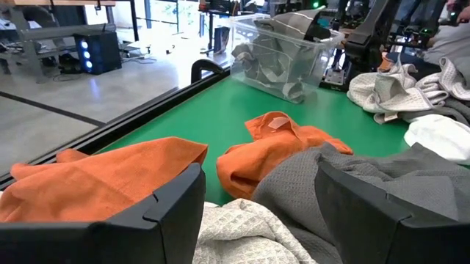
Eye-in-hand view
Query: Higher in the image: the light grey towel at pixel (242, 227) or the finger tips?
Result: the finger tips
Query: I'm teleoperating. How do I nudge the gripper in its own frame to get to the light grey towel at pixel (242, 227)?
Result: left: 0.6 centimeters; down: 8.9 centimeters; forward: 6.6 centimeters
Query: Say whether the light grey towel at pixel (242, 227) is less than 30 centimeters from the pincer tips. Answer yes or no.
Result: yes
